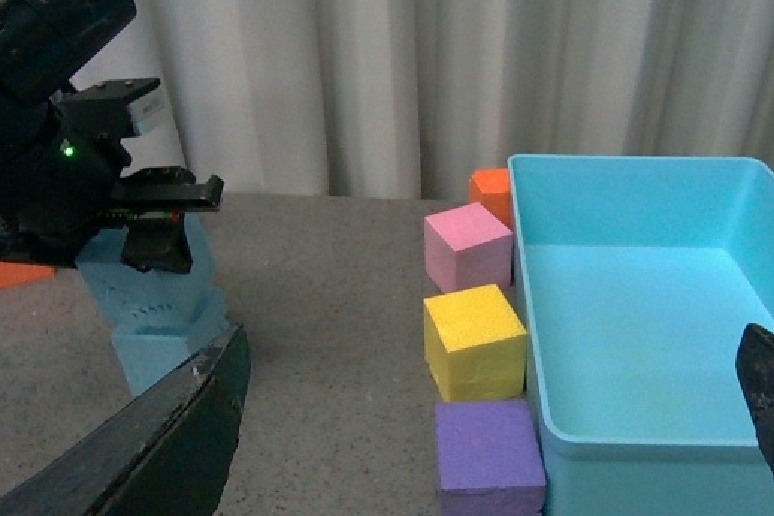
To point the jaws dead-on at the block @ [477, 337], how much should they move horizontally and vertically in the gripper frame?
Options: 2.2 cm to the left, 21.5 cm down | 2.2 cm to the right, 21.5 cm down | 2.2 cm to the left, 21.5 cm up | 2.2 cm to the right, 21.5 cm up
2.2 cm to the right, 21.5 cm down
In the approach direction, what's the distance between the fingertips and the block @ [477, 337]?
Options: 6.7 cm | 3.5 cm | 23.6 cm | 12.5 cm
23.6 cm
